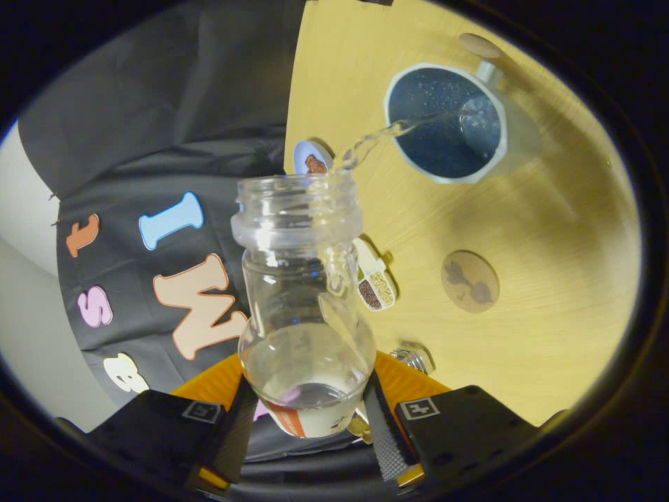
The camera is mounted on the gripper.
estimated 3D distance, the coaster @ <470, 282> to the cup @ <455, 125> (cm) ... 23.1
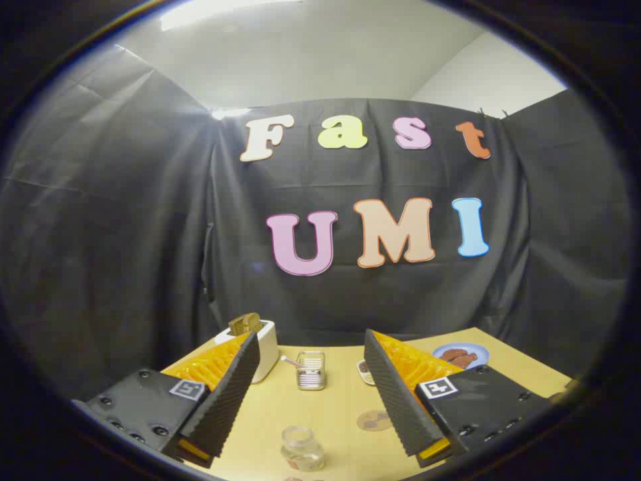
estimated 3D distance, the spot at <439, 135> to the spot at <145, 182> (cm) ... 148.3
